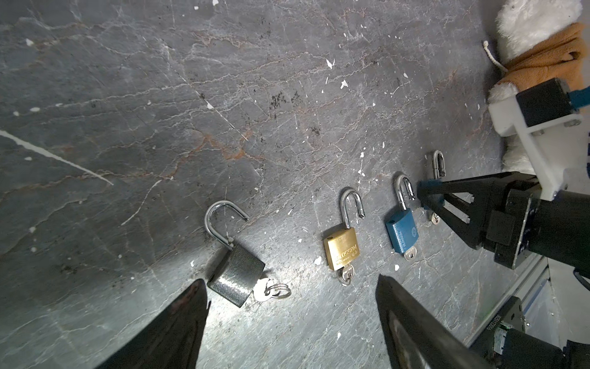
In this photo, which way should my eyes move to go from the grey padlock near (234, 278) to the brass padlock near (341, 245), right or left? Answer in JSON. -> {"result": "right"}
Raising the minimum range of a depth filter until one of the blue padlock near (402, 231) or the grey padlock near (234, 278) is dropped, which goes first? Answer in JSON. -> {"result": "the grey padlock"}
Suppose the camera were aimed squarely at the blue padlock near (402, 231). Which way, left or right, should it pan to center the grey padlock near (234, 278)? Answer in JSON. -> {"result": "left"}
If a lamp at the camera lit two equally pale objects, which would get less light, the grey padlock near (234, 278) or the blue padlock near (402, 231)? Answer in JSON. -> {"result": "the blue padlock"}
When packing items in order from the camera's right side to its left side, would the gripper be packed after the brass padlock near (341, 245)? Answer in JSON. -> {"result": "yes"}
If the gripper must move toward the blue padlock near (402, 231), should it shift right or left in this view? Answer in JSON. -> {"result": "right"}
